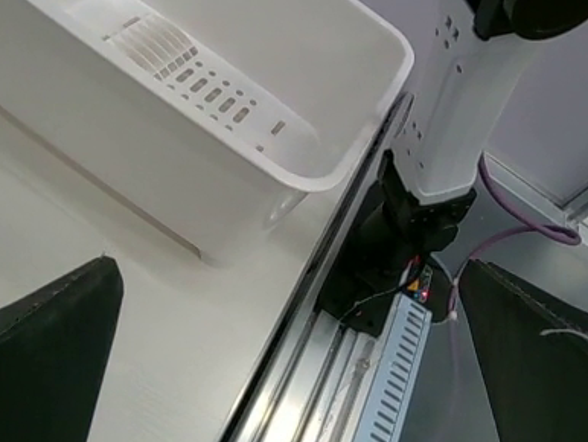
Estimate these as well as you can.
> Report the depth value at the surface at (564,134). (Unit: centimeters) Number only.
79.2
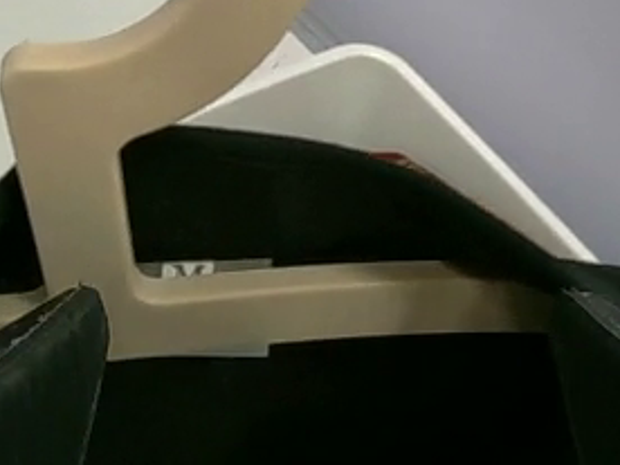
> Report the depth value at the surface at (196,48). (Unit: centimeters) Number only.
13.2
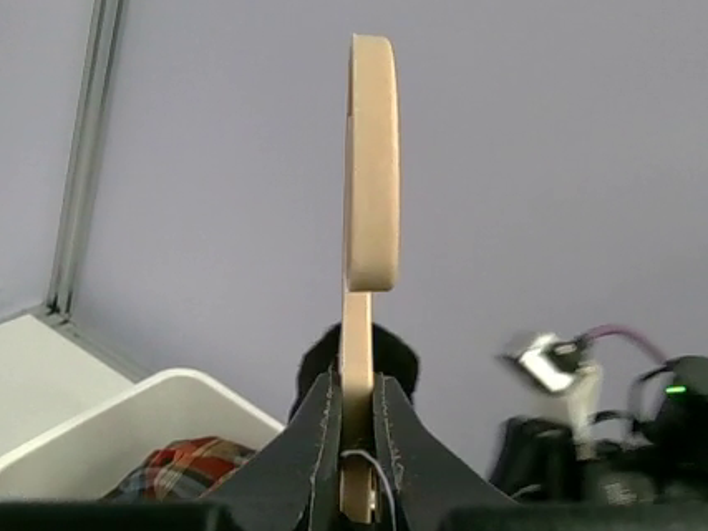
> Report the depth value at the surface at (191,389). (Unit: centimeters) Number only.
72.7
